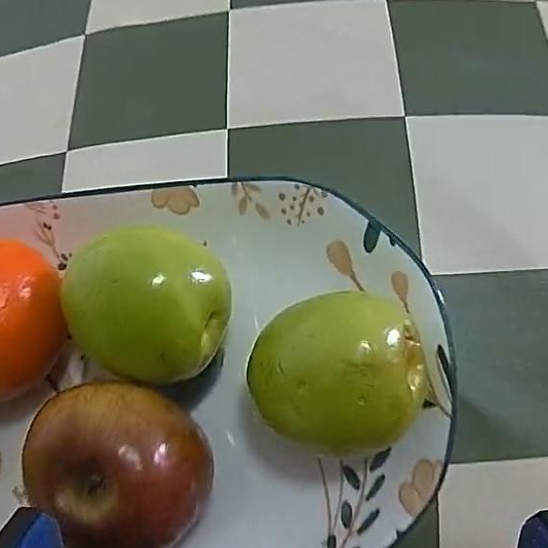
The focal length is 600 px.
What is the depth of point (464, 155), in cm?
23.8
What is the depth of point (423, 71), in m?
0.248
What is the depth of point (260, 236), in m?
0.225
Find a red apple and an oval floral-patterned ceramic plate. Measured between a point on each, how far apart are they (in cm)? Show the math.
Red apple: pixel (121, 467), depth ≈ 16.6 cm
Oval floral-patterned ceramic plate: pixel (293, 524), depth ≈ 20.7 cm
Offset across the image ≈ 5.7 cm
Depth offset = 20.7 − 16.6 = 4.1 cm
Straight-line distance = √(offset across the image² + depth offset²) = √(5.7² + 4.1²) = 7.0 cm
